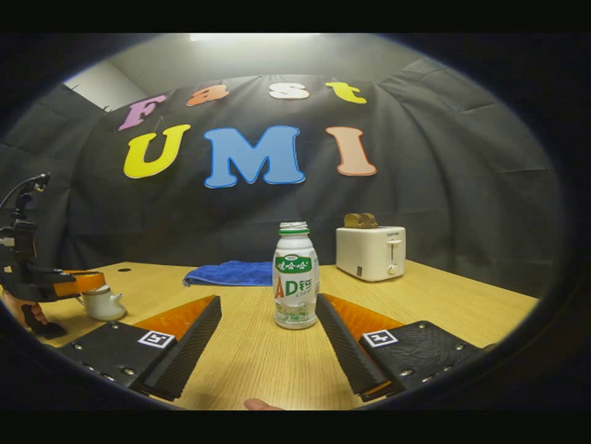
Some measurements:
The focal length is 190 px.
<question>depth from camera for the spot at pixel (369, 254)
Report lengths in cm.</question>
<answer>43.6 centimeters</answer>
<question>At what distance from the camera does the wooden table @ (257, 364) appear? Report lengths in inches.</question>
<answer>5.8 inches</answer>
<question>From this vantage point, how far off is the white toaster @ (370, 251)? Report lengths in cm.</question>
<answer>43.5 centimeters</answer>
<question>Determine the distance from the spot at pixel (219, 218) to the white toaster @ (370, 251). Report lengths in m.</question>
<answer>0.486 meters</answer>
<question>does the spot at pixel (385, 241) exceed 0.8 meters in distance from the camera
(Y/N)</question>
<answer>N</answer>
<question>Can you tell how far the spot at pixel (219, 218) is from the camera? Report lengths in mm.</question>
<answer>598 millimeters</answer>
